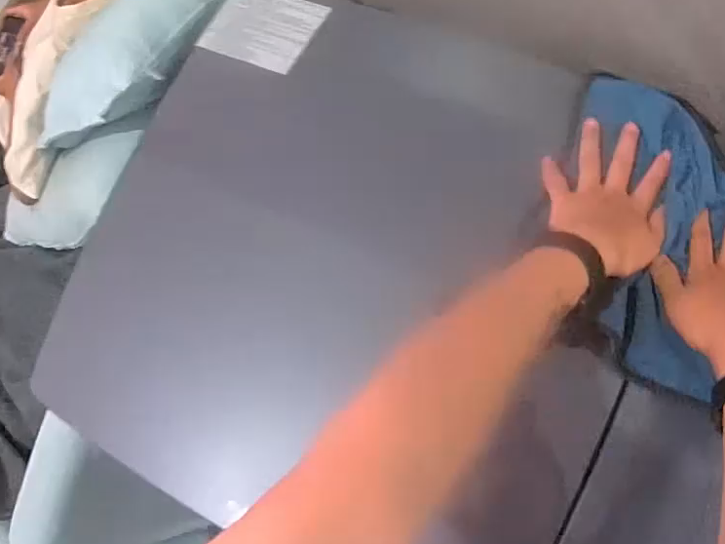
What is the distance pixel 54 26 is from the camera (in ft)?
2.768

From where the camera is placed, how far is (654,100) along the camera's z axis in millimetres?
506

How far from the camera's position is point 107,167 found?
913mm

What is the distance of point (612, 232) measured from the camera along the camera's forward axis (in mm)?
463

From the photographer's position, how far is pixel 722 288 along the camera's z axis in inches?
17.36

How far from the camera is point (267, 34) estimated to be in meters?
0.619

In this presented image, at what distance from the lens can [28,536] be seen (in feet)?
2.496

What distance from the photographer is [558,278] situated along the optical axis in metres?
0.371

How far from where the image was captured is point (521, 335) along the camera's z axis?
33.2cm
